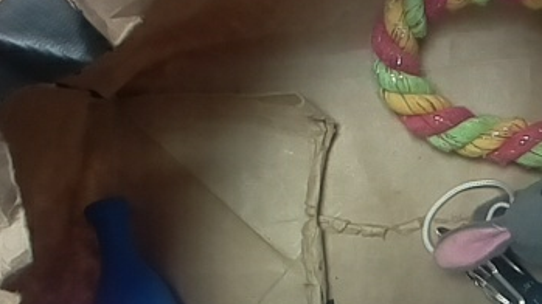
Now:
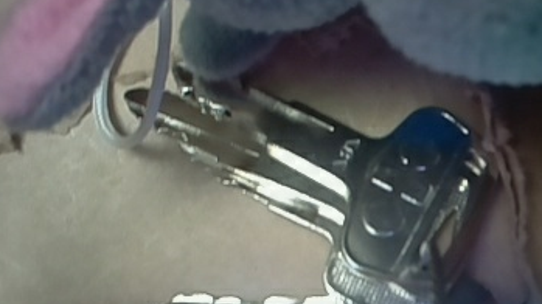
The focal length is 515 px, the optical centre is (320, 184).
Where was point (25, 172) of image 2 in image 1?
[384, 248]
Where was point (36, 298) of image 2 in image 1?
[375, 302]
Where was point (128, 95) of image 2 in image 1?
[439, 229]
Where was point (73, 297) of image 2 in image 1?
out of view
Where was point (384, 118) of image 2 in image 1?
out of view
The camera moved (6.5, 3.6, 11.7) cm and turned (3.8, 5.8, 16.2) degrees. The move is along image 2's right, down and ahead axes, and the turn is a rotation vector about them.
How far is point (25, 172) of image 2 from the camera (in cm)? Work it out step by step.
Same point in image 1: (384, 248)
Lens distortion: too large to triangulate
Depth ≈ 8.8 cm
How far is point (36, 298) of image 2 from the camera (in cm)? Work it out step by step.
Same point in image 1: (375, 302)
Lens distortion: too large to triangulate
Depth ≈ 8.6 cm
